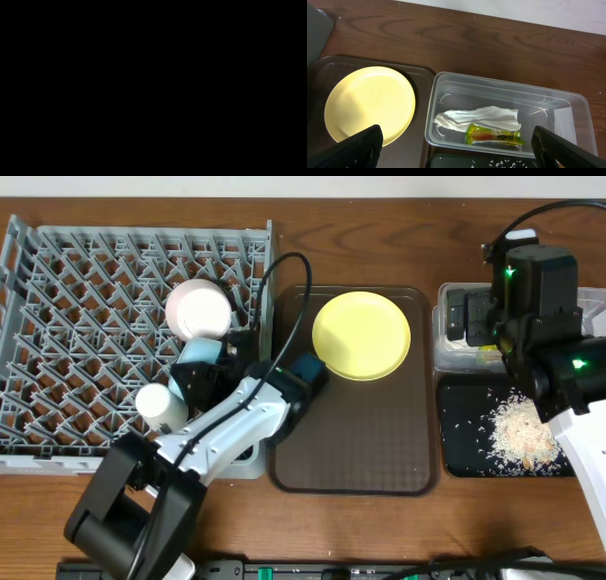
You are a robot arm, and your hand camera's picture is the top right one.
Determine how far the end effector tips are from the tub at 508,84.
9.0 inches.

